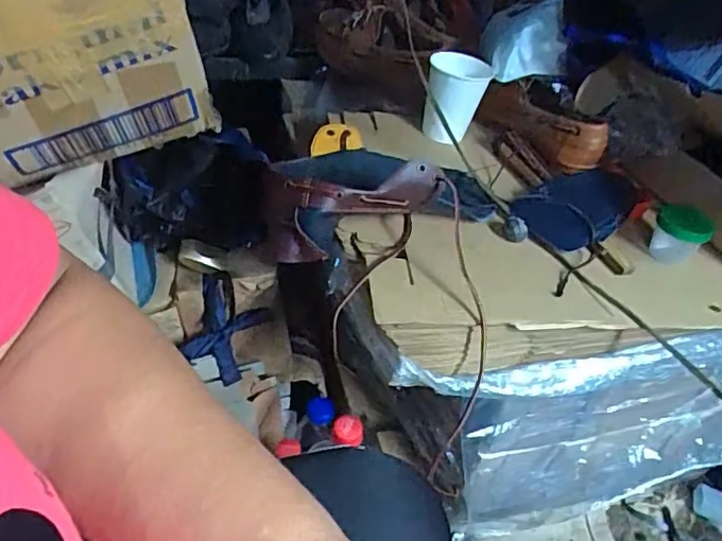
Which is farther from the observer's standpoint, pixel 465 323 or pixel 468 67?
pixel 468 67

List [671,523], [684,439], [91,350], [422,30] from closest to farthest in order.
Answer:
[91,350]
[684,439]
[422,30]
[671,523]

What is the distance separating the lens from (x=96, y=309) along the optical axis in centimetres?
28.1

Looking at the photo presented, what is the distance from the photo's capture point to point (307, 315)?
0.777 meters

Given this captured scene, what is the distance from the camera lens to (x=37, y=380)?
0.825ft

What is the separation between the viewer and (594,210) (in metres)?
0.611

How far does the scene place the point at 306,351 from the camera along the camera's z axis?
0.760 meters

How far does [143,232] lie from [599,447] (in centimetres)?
52.3

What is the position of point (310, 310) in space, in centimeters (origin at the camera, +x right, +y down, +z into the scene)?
(-6.4, 5.1, 77.4)

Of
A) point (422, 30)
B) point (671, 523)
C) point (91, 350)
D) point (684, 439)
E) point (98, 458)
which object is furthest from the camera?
point (671, 523)

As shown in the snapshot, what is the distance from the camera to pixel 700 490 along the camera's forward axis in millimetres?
917

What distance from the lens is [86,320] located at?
275 millimetres

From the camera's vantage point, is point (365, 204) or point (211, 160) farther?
point (211, 160)

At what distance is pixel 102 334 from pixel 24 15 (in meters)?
0.276

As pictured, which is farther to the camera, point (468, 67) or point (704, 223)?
point (468, 67)

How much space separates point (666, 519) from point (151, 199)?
33.55 inches

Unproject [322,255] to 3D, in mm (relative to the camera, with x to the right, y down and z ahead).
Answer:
(-35, -14, 547)

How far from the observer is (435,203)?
58.4 cm

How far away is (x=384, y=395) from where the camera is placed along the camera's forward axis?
2.350 feet

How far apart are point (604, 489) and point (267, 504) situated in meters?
0.539

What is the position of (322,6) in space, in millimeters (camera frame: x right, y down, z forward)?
(-56, -383, 883)

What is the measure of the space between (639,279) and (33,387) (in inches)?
20.13

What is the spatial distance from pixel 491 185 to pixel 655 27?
25.9 centimetres
